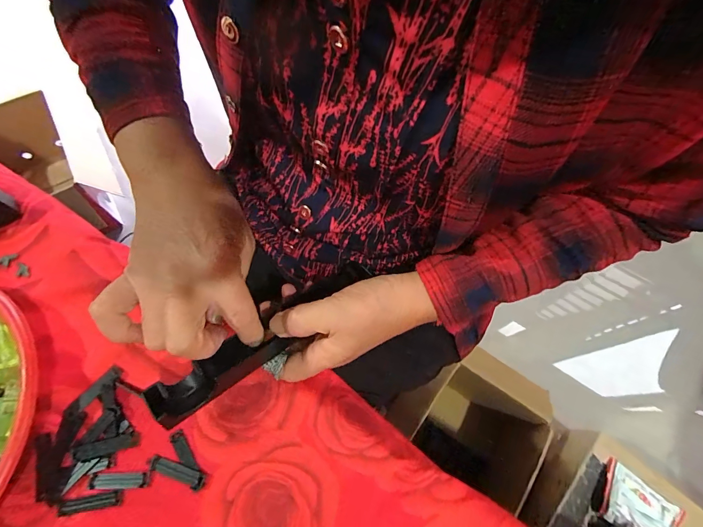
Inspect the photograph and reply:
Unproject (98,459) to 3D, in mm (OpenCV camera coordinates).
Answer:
(-194, 150, 265)

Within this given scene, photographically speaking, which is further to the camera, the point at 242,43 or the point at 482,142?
the point at 242,43

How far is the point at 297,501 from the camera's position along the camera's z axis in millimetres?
257

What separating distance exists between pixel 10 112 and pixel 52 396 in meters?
1.136

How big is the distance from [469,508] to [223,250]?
0.881ft

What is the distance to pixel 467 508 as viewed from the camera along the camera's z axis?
0.896 feet

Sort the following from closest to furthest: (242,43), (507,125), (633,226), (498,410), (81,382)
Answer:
(507,125) → (242,43) → (633,226) → (81,382) → (498,410)

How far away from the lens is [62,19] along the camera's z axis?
0.250 metres

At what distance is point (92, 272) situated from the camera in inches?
12.96

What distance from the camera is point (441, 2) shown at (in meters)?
0.139

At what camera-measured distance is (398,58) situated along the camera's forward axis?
6.37 inches

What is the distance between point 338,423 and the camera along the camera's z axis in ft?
0.920

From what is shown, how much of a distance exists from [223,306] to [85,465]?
17.7 cm

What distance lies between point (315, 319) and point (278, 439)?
0.105 m

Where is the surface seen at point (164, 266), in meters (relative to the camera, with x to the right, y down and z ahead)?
(-0.116, 0.002, 0.214)

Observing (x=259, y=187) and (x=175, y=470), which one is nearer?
(x=175, y=470)

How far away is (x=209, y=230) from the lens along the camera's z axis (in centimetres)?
22.0

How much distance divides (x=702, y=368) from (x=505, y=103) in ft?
6.926

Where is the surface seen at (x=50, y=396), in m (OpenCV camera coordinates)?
(-0.246, 0.108, 0.282)

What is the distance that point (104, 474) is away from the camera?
0.855ft

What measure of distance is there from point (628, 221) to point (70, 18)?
423mm

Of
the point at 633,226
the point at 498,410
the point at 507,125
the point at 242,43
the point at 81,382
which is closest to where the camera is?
the point at 507,125

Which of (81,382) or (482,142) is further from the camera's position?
(81,382)
